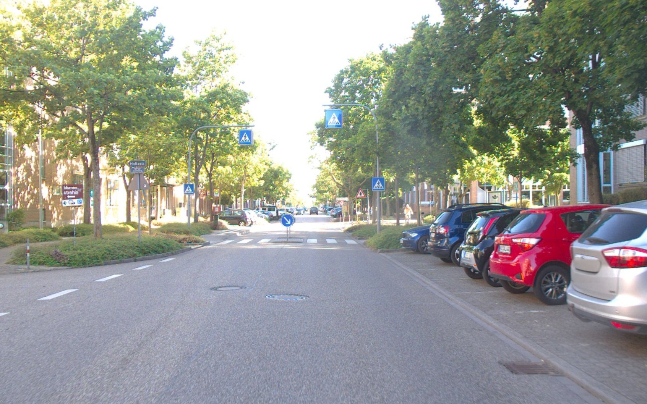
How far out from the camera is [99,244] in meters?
20.7

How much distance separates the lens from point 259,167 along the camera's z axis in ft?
208

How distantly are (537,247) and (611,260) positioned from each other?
3296mm

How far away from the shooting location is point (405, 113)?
1814 centimetres

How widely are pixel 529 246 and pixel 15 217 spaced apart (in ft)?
105

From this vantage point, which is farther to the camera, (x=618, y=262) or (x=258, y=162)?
(x=258, y=162)

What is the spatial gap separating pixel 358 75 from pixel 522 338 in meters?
37.8

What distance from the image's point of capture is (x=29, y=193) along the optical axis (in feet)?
121

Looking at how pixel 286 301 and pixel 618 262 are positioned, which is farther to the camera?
pixel 286 301

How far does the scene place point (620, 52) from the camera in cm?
1066

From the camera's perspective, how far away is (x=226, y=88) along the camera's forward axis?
39097 millimetres

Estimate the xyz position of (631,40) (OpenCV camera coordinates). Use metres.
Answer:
(4.88, -2.44, 9.84)

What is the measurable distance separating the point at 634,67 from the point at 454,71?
855cm

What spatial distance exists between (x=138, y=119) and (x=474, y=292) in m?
16.5

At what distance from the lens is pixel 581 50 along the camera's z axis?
37.8ft

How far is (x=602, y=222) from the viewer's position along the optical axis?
284 inches

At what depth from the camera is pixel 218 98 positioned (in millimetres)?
38316

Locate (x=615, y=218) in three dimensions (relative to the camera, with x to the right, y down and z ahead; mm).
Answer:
(3276, 177, 6950)

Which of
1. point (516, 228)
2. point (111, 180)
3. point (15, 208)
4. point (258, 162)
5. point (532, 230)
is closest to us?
point (532, 230)

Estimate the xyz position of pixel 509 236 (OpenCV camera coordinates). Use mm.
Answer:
(3124, 559, 10410)

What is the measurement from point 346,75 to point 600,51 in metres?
34.4

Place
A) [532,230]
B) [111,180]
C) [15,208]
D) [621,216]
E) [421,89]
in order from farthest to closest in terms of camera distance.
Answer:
[111,180] > [15,208] > [421,89] > [532,230] > [621,216]

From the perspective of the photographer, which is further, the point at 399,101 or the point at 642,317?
the point at 399,101
